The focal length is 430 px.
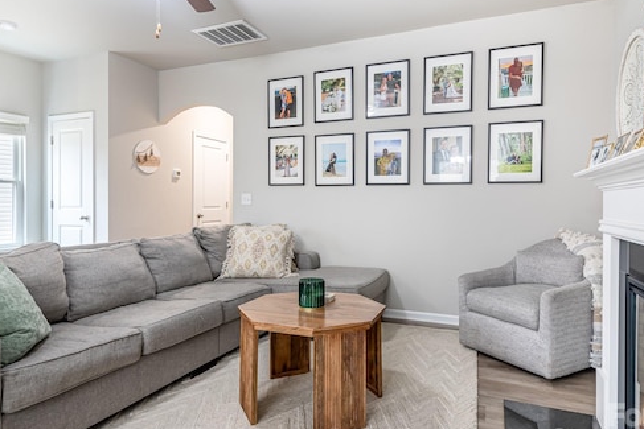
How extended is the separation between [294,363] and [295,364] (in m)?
0.01

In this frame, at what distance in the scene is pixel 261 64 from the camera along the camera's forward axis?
14.9 feet

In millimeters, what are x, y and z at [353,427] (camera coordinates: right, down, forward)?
(151, 1008, 2064)

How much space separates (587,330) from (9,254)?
3.39 m

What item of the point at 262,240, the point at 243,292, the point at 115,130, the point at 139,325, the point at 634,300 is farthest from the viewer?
the point at 115,130

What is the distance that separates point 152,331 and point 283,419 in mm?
825

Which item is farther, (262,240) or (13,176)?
(13,176)

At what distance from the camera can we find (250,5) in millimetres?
3322

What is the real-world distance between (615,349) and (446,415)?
864 mm

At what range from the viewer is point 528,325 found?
2.69m

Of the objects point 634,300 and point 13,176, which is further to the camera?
point 13,176

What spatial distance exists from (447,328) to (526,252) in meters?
0.95

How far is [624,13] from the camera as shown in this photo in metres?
2.88

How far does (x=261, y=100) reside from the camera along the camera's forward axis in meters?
4.56

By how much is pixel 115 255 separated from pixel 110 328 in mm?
780

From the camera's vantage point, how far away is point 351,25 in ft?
12.2

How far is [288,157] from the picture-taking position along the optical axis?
4448 millimetres

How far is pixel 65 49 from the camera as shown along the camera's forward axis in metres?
4.37

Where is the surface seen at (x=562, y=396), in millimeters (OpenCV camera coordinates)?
(1362, 1029, 2454)

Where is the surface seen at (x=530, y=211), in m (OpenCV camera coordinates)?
(1.73, -0.03, 3.52)

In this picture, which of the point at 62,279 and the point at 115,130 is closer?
the point at 62,279

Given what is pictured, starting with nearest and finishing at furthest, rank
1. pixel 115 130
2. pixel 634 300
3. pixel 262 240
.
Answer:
pixel 634 300, pixel 262 240, pixel 115 130

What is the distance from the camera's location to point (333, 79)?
4.18 meters
